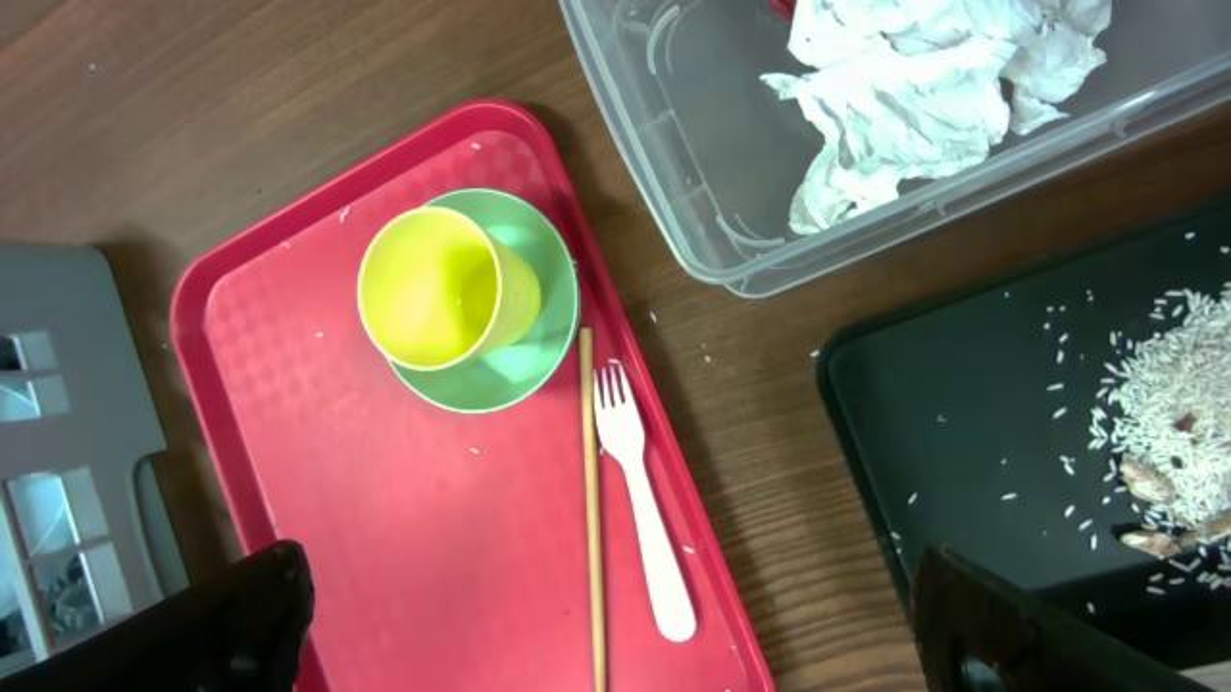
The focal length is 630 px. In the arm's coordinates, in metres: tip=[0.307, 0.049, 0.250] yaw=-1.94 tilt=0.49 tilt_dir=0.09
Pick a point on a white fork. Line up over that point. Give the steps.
White fork: at (622, 433)
Where the gripper would land: (720, 411)
Offset right in the image ~ -0.054 m
Offset up in the image ~ -0.013 m
Image right, in the arm's axes = (cos(yaw), sin(yaw)) = (cos(-1.94), sin(-1.94)) = (-0.361, -0.933)
Image up, in the arm's axes = (-sin(yaw), cos(yaw)) = (0.933, -0.361)
Move = offset right * image right + offset up * image up = -0.054 * (-0.361, -0.933) + (-0.013) * (0.933, -0.361) = (0.007, 0.055) m
New position = tip + move = (0.307, 0.049) + (0.007, 0.055) = (0.314, 0.104) m
Length of the move = sqrt(0.007**2 + 0.055**2) = 0.055 m
Lined up already (within 0.02 m)? 0.055 >= 0.02, so no
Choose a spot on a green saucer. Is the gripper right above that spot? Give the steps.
Green saucer: at (497, 377)
Where the gripper would land: (720, 411)
Offset right in the image ~ -0.117 m
Offset up in the image ~ 0.018 m
Image right, in the arm's axes = (cos(yaw), sin(yaw)) = (cos(-1.94), sin(-1.94)) = (-0.361, -0.933)
Image up, in the arm's axes = (-sin(yaw), cos(yaw)) = (0.933, -0.361)
Move = offset right * image right + offset up * image up = -0.117 * (-0.361, -0.933) + 0.018 * (0.933, -0.361) = (0.059, 0.103) m
New position = tip + move = (0.307, 0.049) + (0.059, 0.103) = (0.366, 0.152) m
Length of the move = sqrt(0.059**2 + 0.103**2) = 0.119 m
Lined up (within 0.02 m)? 0.119 >= 0.02, so no
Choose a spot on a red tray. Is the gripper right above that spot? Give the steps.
Red tray: at (437, 527)
Where the gripper would land: (720, 411)
Offset right in the image ~ -0.175 m
Offset up in the image ~ -0.080 m
Image right, in the arm's axes = (cos(yaw), sin(yaw)) = (cos(-1.94), sin(-1.94)) = (-0.361, -0.933)
Image up, in the arm's axes = (-sin(yaw), cos(yaw)) = (0.933, -0.361)
Move = offset right * image right + offset up * image up = -0.175 * (-0.361, -0.933) + (-0.080) * (0.933, -0.361) = (-0.011, 0.192) m
New position = tip + move = (0.307, 0.049) + (-0.011, 0.192) = (0.296, 0.241) m
Length of the move = sqrt((-0.011)**2 + 0.192**2) = 0.192 m
Lined up (within 0.02 m)? 0.192 >= 0.02, so no
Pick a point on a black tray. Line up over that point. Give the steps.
Black tray: at (937, 371)
Where the gripper would land: (720, 411)
Offset right in the image ~ 0.111 m
Offset up in the image ~ 0.024 m
Image right, in the arm's axes = (cos(yaw), sin(yaw)) = (cos(-1.94), sin(-1.94)) = (-0.361, -0.933)
Image up, in the arm's axes = (-sin(yaw), cos(yaw)) = (0.933, -0.361)
Move = offset right * image right + offset up * image up = 0.111 * (-0.361, -0.933) + 0.024 * (0.933, -0.361) = (-0.018, -0.112) m
New position = tip + move = (0.307, 0.049) + (-0.018, -0.112) = (0.289, -0.063) m
Length of the move = sqrt((-0.018)**2 + (-0.112)**2) = 0.113 m
Lined up already (within 0.02 m)? 0.113 >= 0.02, so no
